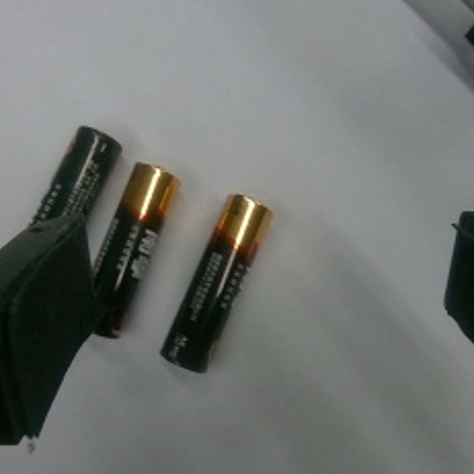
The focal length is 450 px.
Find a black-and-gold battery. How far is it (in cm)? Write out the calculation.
Pixel: (152, 187)
Edges: (106, 241), (147, 258)
Size in pixels = √((147 - 106)² + (258 - 241)²) = 44 px
Physical size ≈ 1.3 cm
Depth = focal length × physical size / size in pixels = 450 × 1.3 / 44 = 13.3 cm
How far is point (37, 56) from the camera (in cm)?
14.5
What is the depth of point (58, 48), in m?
0.146
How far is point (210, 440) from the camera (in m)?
0.128
